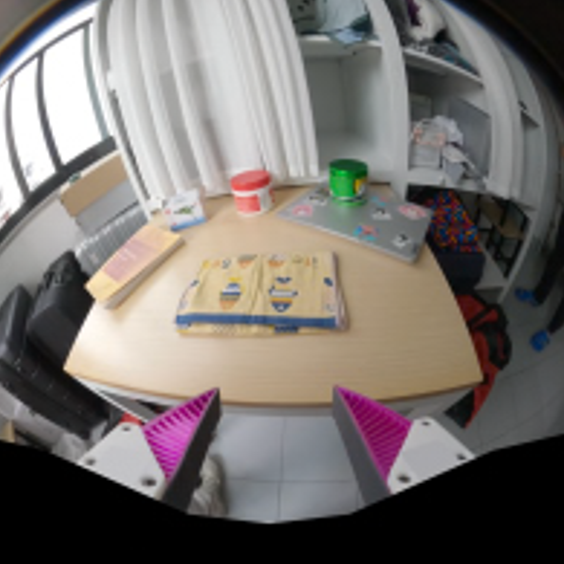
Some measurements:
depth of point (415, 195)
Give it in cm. 92.5
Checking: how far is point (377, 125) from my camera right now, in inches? 26.8
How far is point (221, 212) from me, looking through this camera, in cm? 64.5
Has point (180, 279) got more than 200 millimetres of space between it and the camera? Yes.
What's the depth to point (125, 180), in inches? 32.3
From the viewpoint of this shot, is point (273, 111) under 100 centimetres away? Yes.
